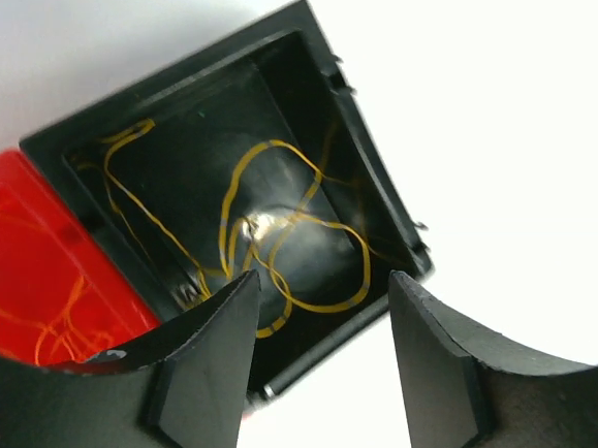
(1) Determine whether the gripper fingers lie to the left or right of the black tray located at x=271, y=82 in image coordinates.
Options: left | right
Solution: right
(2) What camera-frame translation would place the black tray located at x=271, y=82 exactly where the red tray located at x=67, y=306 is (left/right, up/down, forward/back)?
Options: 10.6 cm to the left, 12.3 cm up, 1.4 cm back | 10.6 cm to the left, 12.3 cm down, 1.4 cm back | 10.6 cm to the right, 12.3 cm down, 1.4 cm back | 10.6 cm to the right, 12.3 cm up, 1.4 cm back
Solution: 10.6 cm to the left, 12.3 cm down, 1.4 cm back
